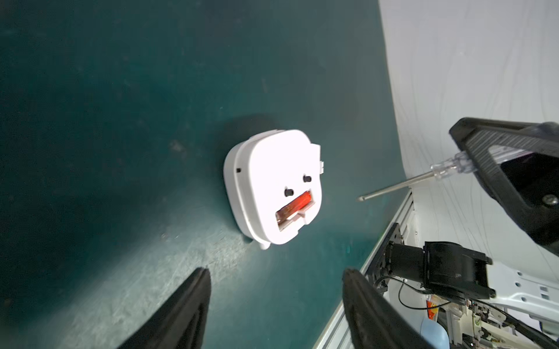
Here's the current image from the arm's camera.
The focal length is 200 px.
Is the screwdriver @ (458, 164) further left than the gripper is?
No.
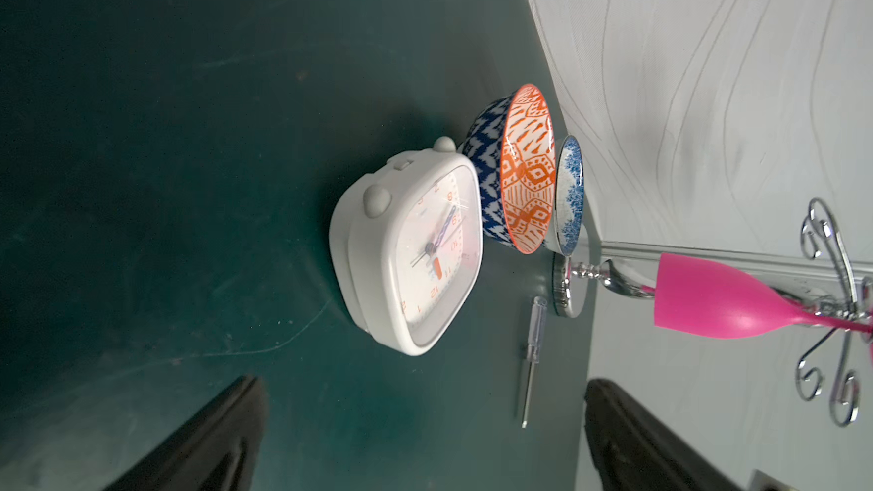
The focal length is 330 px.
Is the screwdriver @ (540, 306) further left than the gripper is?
No.
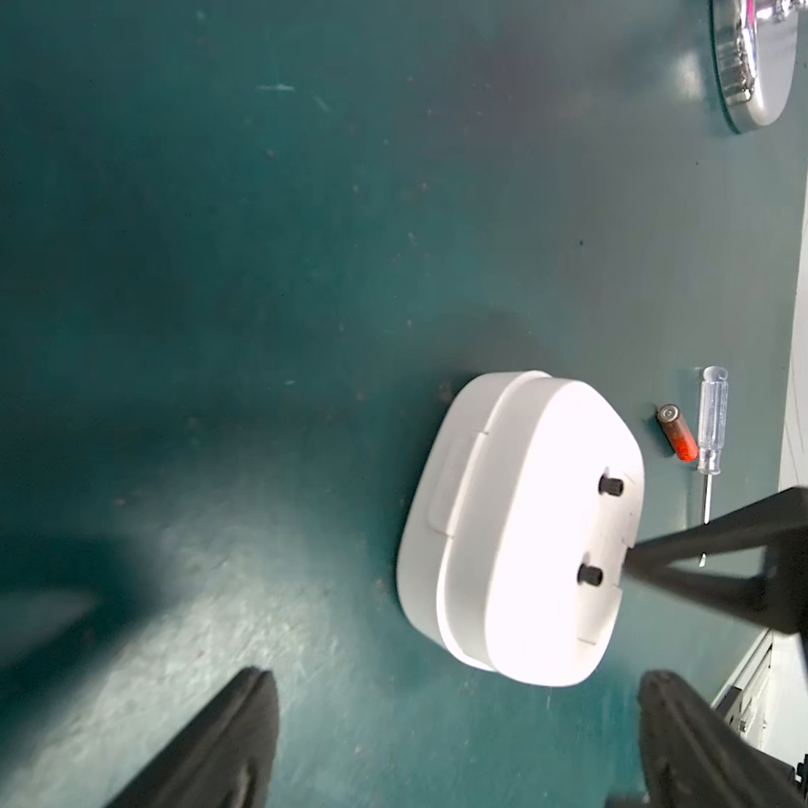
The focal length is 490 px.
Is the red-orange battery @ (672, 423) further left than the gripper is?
No.
